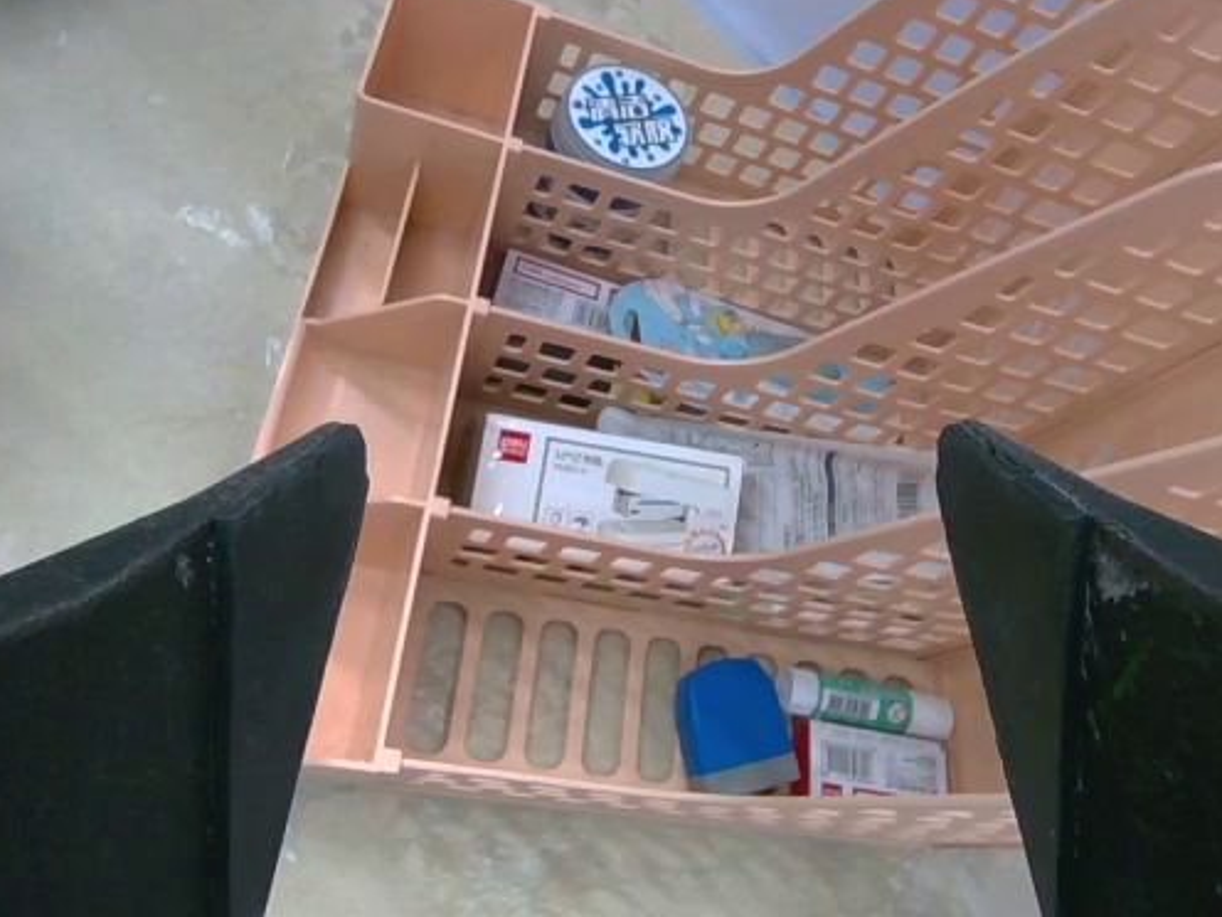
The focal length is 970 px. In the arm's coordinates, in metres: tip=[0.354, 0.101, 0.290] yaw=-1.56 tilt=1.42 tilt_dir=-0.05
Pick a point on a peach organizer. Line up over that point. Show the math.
Peach organizer: at (954, 228)
Going straight down, the gripper lands at: (401, 706)
Error right in the image ≈ 0.202 m
Error up in the image ≈ 0.195 m
Image right, in the arm's axes = (cos(yaw), sin(yaw)) = (cos(-1.56), sin(-1.56)) = (0.011, -1.000)
Image up, in the arm's axes = (-sin(yaw), cos(yaw)) = (1.000, 0.011)
Move = error right · image right + error up · image up = 0.202 · (0.011, -1.000) + 0.195 · (1.000, 0.011) = (0.197, -0.200) m
Target = tip + move = (0.354, 0.101) + (0.197, -0.200) = (0.551, -0.099) m
Length of the move = √(0.197² + (-0.200)²) = 0.281 m
Lined up before the move (within 0.02 m)? 0.281 ≥ 0.02, so no
